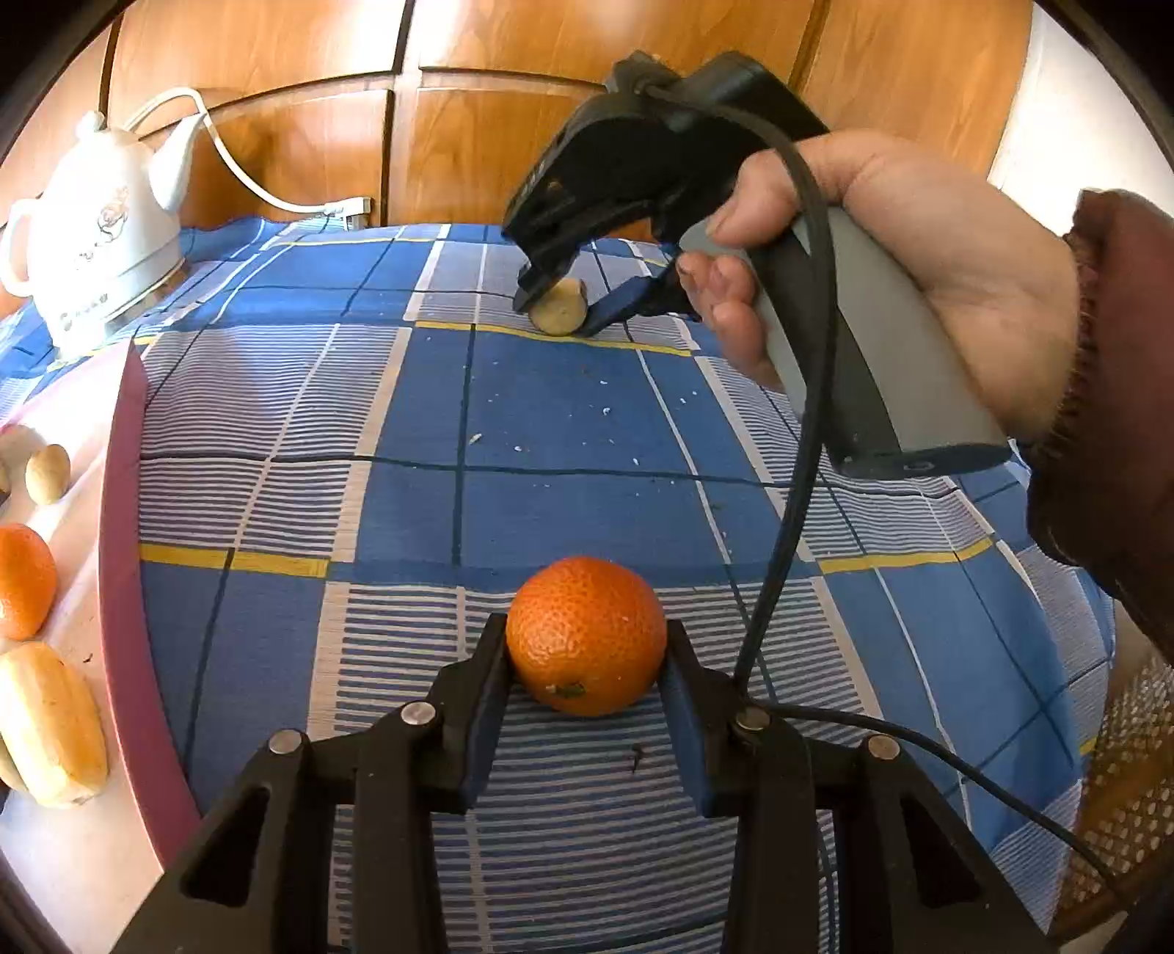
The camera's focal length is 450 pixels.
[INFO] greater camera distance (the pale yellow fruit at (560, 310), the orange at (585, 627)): The pale yellow fruit.
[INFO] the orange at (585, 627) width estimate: 3.8 centimetres.
